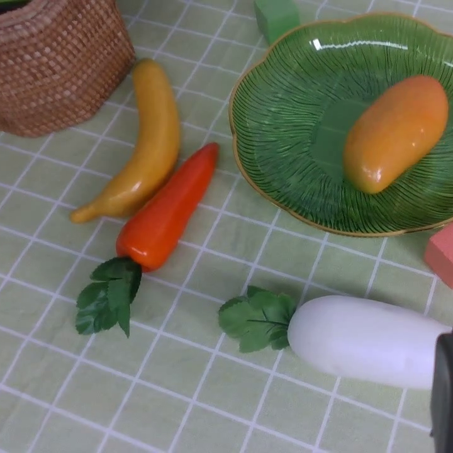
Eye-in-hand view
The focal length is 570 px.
Which direction, right or left, gets the radish over to the carrot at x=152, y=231?
left

Hey, the place where the carrot at x=152, y=231 is: how would the mango at x=398, y=128 have to move to get there, in the camera's left/right, up/down and forward/back? Round it.
left: 20 cm, down: 8 cm and back: 0 cm

As seen in the frame, should the radish be carried up or down to reach the carrot?
up

Quick one: the mango wider than 10 cm? Answer yes or no.
no

